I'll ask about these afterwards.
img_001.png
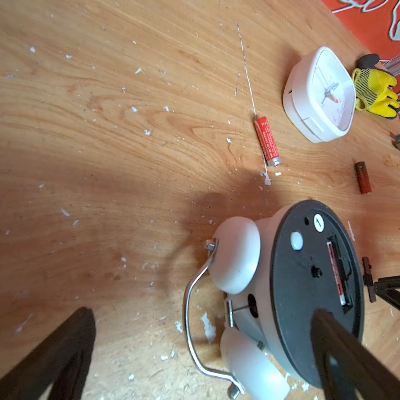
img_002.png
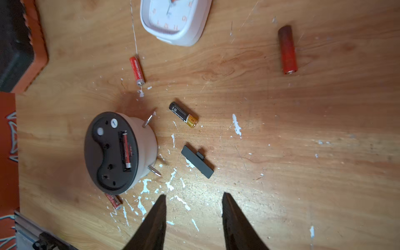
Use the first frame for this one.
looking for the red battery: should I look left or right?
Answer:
right
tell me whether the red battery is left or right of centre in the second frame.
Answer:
right
